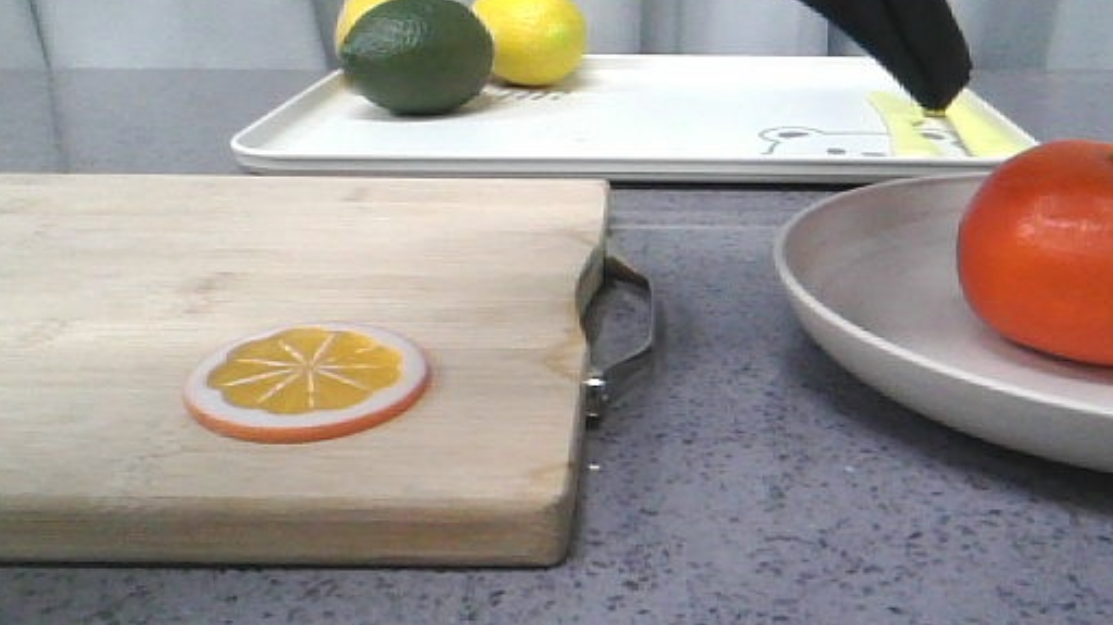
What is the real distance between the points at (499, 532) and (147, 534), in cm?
7.3
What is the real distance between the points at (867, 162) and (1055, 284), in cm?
19.9
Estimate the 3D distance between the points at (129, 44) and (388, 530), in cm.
67.4
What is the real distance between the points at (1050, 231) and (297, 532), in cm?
20.1
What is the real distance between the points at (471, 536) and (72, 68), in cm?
69.1
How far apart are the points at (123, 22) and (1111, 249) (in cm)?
71.3
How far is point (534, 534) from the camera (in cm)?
22.1
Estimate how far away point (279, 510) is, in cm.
21.9
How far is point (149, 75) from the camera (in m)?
0.766
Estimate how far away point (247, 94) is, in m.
0.759
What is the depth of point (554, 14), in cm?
64.6
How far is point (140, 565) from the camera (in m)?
0.223
